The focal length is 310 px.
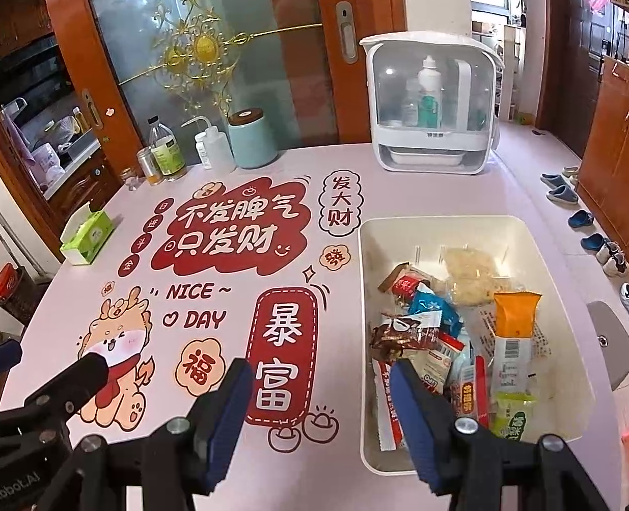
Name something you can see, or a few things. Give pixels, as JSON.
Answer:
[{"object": "white bin", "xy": [541, 298]}]

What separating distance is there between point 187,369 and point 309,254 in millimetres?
262

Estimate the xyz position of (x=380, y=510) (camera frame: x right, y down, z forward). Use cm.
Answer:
(6.8, 25.9, 23.4)

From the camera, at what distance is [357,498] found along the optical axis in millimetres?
248

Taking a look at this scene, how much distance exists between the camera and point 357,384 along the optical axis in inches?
13.49

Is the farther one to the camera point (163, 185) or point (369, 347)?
point (163, 185)

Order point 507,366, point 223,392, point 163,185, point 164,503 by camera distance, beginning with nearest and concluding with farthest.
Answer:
point 164,503
point 223,392
point 507,366
point 163,185

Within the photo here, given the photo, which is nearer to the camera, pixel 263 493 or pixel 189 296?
pixel 263 493

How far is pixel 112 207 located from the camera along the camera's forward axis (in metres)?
0.79

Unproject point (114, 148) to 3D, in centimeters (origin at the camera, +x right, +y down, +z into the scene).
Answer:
(-65.5, -36.8, 83.2)

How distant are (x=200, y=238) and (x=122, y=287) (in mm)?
189

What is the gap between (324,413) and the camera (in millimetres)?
323

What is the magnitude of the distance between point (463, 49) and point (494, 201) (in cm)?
30.6

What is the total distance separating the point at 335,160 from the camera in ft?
2.33

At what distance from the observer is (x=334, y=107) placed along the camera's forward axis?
0.73m

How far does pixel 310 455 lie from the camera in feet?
0.95

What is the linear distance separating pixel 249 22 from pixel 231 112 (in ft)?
0.85

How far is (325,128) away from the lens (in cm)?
79.3
